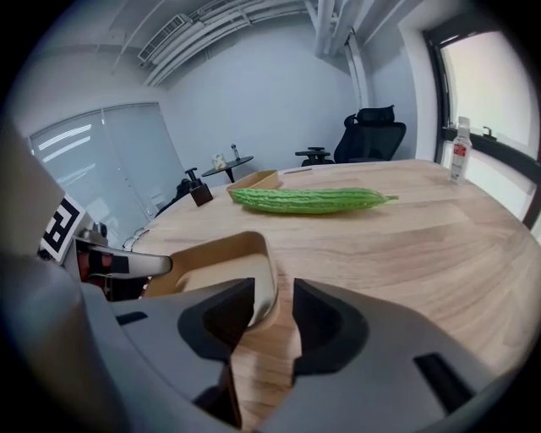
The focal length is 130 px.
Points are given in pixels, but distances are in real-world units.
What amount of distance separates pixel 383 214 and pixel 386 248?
79 mm

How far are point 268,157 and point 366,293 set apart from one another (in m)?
2.067

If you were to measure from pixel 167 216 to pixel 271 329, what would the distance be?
600 mm

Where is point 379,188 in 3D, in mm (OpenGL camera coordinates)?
(257, 68, -251)

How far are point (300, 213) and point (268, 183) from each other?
16.0 centimetres

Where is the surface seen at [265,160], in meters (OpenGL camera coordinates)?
(-0.123, 0.892, -1.931)

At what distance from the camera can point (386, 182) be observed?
265 millimetres

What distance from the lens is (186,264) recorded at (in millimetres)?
163

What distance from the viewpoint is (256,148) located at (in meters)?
1.846

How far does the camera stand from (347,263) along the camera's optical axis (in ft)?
0.441

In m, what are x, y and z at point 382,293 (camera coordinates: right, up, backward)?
(0.110, -0.077, -0.093)

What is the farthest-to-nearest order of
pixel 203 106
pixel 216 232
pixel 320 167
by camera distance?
1. pixel 203 106
2. pixel 320 167
3. pixel 216 232

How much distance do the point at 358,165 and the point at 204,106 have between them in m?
2.384

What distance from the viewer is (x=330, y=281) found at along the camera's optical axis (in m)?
0.123

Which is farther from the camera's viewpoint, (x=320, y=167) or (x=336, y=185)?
(x=320, y=167)

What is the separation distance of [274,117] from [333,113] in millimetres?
829

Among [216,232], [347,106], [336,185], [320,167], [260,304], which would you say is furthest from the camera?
[347,106]

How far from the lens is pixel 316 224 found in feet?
0.677

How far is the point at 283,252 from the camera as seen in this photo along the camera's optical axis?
0.176 meters

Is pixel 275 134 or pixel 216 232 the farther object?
pixel 275 134

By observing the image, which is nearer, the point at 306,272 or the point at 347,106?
the point at 306,272

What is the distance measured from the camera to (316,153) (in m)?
0.954

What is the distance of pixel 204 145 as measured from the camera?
1.878 metres
